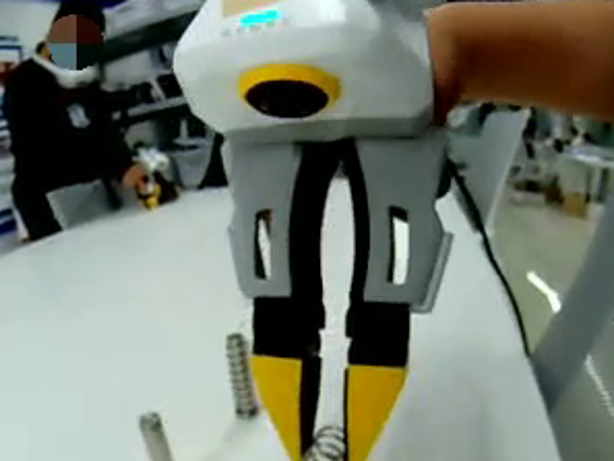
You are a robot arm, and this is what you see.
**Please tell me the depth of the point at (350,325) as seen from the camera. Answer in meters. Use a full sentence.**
The point at (350,325) lies at roughly 0.152 m from the camera.

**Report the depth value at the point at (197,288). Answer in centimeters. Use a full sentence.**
The distance between the lens and the point at (197,288) is 54.9 cm.

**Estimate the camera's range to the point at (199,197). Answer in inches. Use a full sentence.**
The z-distance from the camera to the point at (199,197) is 61.2 in.

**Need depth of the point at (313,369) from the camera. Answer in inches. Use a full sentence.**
Seen from the camera, the point at (313,369) lies at a depth of 6.3 in.

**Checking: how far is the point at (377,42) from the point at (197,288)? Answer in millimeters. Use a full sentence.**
The Euclidean distance from the point at (377,42) to the point at (197,288) measures 488 mm.

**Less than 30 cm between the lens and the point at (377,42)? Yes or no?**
Yes

